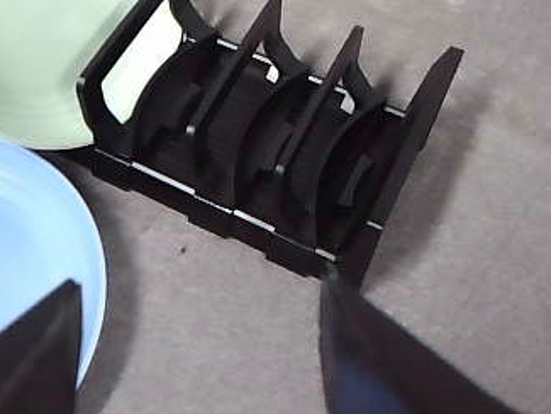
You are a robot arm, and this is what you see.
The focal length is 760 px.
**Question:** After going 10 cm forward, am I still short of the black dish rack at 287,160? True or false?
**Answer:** True.

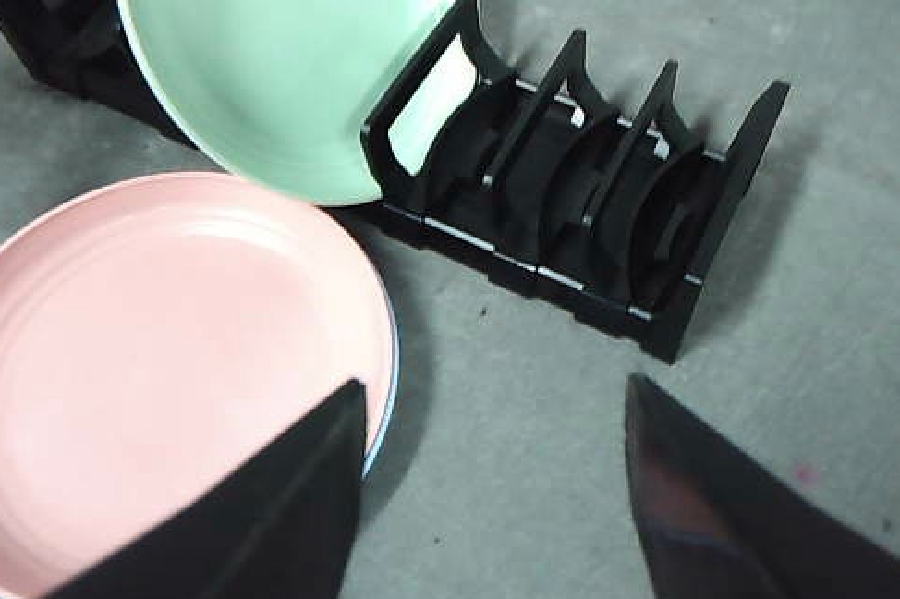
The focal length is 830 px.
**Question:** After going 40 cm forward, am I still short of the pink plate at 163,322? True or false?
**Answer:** False.

